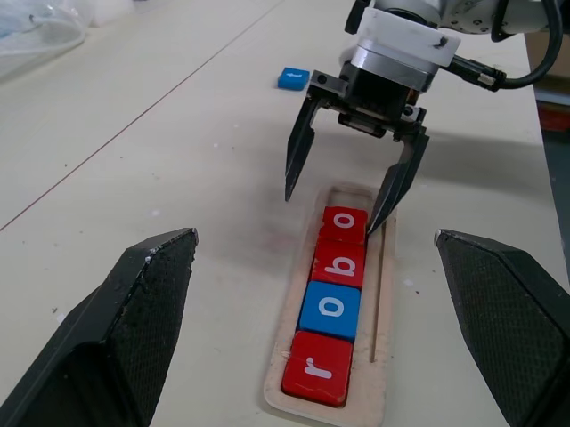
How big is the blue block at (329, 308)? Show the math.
Actual span ≈ 3.1 cm
Opposite edges: (304, 303), (357, 315)
Apparent span = sqrt((357 - 304)^2 + (315 - 303)^2) = 54 px
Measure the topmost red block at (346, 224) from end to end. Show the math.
Actual span ≈ 2.9 cm
Opposite edges: (323, 221), (365, 228)
Apparent span = sqrt((365 - 323)^2 + (228 - 221)^2) = 43 px
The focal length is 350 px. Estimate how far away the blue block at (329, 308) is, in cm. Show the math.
Depth = focal length * actual span / apparent span = 350 * 3.1 / 54 = 20.1 cm
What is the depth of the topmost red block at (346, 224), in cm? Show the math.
Depth = focal length * actual span / apparent span = 350 * 2.9 / 43 = 23.6 cm
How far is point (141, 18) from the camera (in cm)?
55.6
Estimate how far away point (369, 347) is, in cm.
18.9
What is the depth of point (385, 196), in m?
0.23
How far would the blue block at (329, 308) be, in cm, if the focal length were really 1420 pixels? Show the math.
Depth = focal length * actual span / apparent span = 1420 * 3.1 / 54 = 81.5 cm
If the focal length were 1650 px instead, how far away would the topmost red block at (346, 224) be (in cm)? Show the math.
Depth = focal length * actual span / apparent span = 1650 * 2.9 / 43 = 111.3 cm
